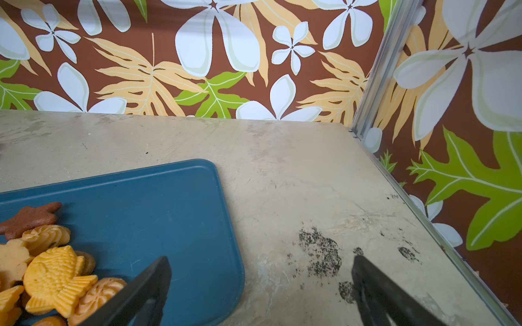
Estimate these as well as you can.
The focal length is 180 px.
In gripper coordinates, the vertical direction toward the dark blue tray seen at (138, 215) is down.
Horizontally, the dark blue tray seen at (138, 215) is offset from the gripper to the left.
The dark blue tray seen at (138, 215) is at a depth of 23 centimetres.
